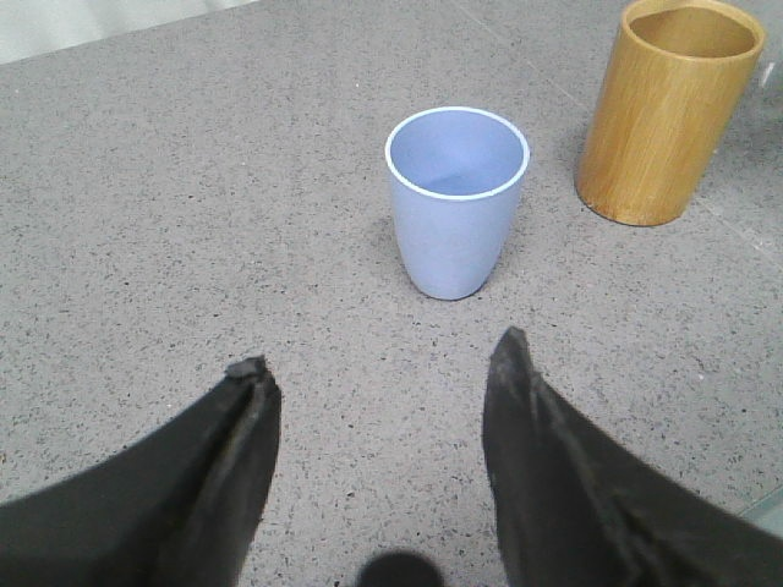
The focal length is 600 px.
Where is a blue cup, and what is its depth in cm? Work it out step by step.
Location: (458, 159)
Edges: (451, 106), (475, 292)
Size in the image = sqrt((475 - 451)^2 + (292 - 106)^2) = 188 px
Real size: about 11.6 cm
Depth = focal length * real size / size in the image = 600 * 11.6 / 188 = 37.0 cm
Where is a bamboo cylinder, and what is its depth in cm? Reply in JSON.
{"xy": [680, 66], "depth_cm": 33.7}
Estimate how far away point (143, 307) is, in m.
0.394
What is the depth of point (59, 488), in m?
0.070
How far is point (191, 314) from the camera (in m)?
0.390
